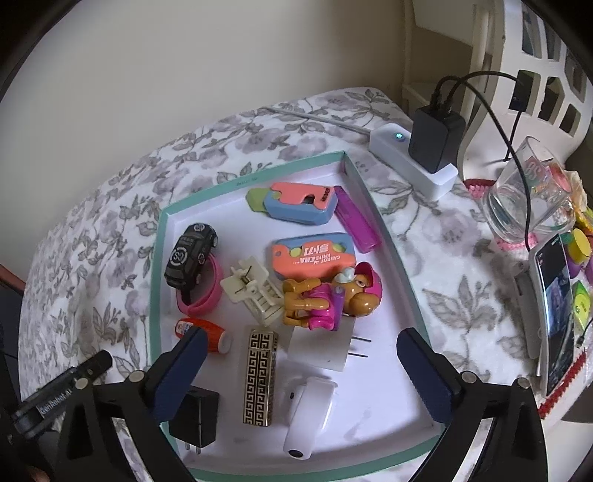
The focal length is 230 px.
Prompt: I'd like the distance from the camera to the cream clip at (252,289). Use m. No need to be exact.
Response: About 0.16 m from the camera.

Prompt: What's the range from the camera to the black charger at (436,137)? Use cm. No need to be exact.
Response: 16 cm.

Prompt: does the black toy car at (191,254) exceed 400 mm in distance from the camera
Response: no

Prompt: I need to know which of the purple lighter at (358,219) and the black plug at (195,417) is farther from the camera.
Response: The purple lighter is the farther one.

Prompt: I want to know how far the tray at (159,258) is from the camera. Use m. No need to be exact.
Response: The camera is 0.22 m from the tray at (159,258).

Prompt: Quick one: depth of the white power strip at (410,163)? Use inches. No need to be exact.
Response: It's 8 in away.

